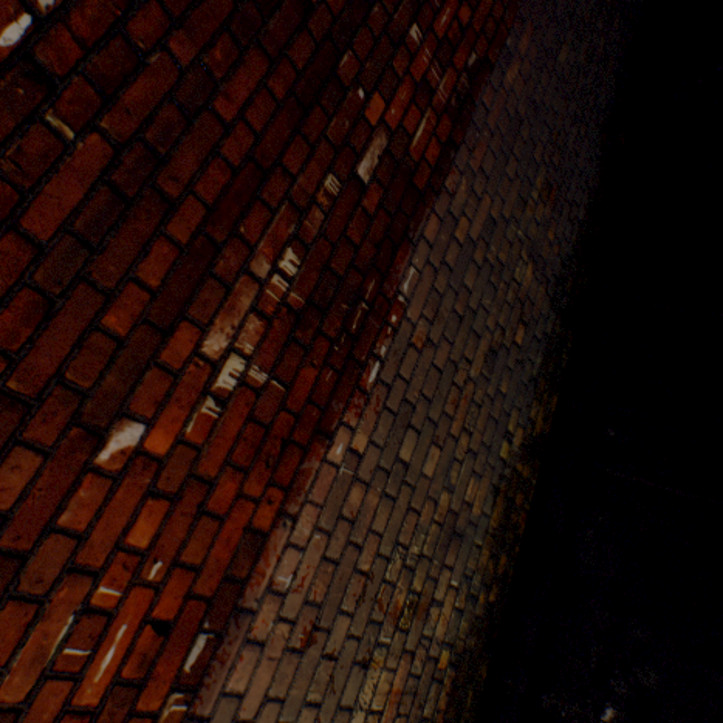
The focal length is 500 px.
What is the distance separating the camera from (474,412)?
254 cm

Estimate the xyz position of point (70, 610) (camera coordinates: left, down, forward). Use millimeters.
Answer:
(728, 623, 1322)

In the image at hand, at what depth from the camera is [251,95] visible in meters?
1.56

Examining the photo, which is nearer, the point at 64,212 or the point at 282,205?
the point at 64,212

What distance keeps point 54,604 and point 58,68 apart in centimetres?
127

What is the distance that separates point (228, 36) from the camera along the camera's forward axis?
4.80 ft

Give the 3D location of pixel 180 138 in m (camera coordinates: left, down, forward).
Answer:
(0.50, -0.63, 1.40)

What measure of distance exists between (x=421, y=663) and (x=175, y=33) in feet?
8.41

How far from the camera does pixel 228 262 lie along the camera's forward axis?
1.57 metres

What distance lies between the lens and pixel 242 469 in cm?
165

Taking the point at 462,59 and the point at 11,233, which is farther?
the point at 462,59

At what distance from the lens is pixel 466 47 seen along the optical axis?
2436 mm

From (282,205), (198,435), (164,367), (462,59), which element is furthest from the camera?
(462,59)

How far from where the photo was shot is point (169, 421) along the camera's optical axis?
1.47 m

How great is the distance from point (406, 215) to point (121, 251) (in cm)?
124

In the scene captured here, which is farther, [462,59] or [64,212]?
[462,59]

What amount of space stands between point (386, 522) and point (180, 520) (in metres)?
0.91

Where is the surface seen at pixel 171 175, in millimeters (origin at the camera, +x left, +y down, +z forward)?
(526, -523, 1391)

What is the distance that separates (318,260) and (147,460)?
88 cm

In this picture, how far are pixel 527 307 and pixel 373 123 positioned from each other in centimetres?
145

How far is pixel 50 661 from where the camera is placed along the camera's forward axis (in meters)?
1.30

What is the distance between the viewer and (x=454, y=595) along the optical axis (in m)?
2.44

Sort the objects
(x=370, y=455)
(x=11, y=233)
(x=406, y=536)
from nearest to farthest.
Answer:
1. (x=11, y=233)
2. (x=370, y=455)
3. (x=406, y=536)
